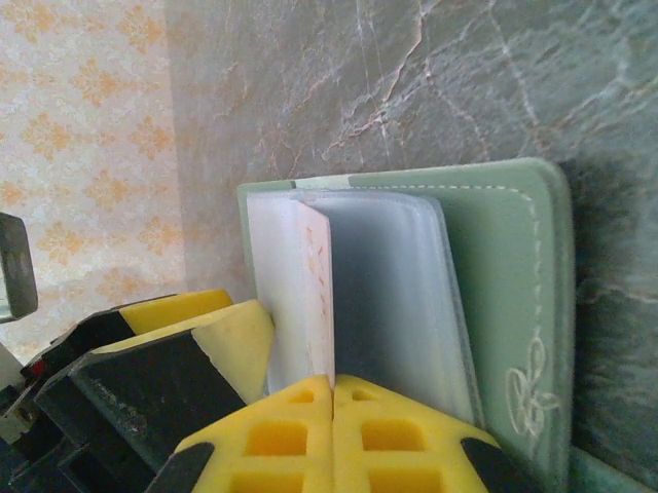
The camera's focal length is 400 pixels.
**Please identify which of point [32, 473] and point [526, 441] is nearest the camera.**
Point [526, 441], it seems.

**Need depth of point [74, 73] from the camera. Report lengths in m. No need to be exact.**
0.52 m, roughly.

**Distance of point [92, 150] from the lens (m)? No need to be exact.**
Close to 0.54 m.

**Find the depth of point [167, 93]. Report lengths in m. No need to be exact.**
0.57 m from the camera.

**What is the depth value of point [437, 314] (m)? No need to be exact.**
Point [437, 314] sits about 0.07 m away.

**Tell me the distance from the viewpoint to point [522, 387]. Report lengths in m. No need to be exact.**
Close to 0.06 m.

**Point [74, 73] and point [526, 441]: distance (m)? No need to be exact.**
Somewhere around 0.64 m.

